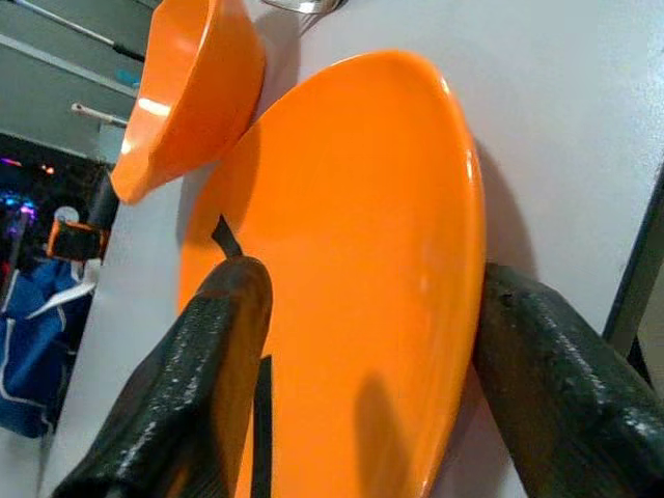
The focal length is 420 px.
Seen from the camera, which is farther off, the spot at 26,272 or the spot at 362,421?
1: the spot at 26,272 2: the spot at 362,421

1

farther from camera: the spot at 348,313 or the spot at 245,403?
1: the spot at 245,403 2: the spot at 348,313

2

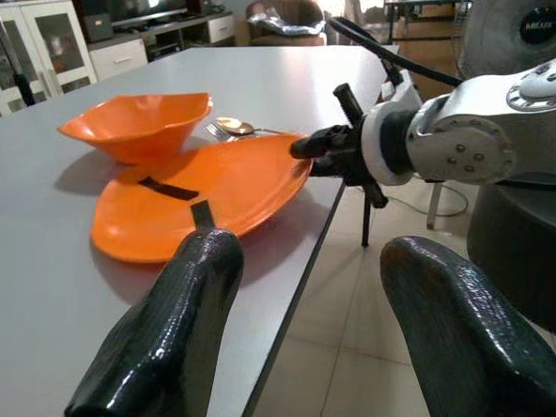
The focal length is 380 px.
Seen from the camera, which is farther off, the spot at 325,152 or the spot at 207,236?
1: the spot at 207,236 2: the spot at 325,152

2

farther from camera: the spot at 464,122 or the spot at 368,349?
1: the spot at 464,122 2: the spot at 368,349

2

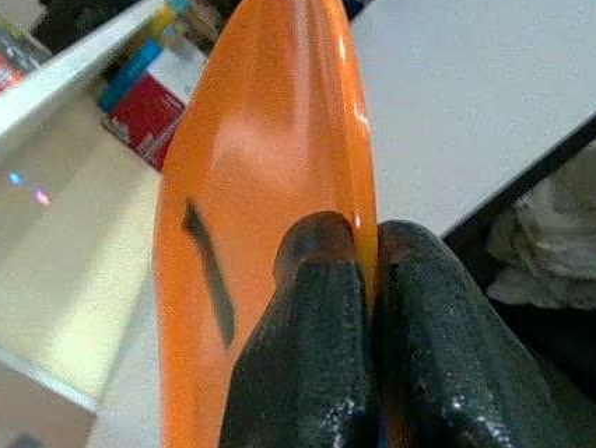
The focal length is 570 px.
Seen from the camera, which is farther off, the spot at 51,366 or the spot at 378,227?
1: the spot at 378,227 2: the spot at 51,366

2

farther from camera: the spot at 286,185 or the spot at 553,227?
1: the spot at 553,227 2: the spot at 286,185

1

